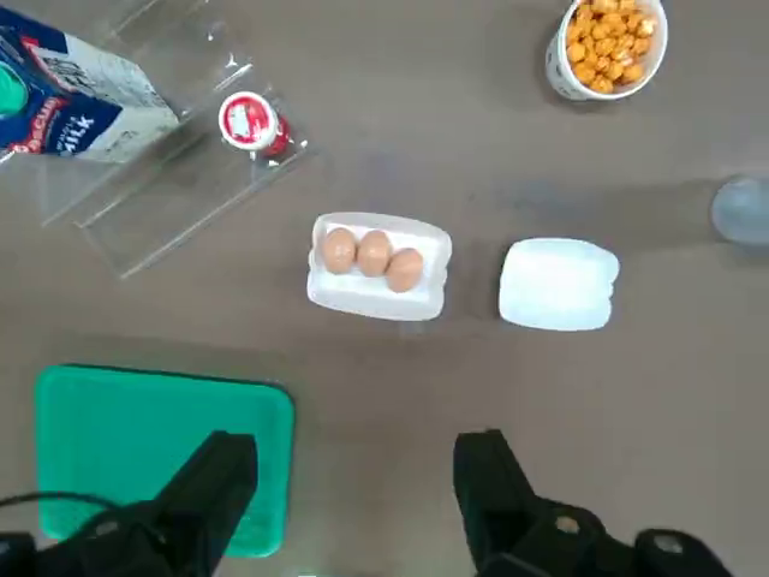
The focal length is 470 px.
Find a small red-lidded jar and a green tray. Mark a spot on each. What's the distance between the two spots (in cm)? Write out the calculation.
Small red-lidded jar: at (250, 122), depth ≈ 45.3 cm
Green tray: at (144, 444), depth ≈ 63.7 cm
Difference in the image plane ≈ 42.7 cm
Depth difference = 63.7 - 45.3 = 18.4 cm
Straight-line distance = sqrt(difference in the image plane^2 + depth difference^2) = sqrt(42.7^2 + 18.4^2) = 46.5 cm
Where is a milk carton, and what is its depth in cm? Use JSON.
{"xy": [71, 96], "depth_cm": 33.2}
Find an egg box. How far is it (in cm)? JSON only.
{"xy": [379, 268], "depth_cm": 57.3}
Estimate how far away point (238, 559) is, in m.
0.688
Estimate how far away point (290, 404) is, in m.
0.620
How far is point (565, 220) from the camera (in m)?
0.603
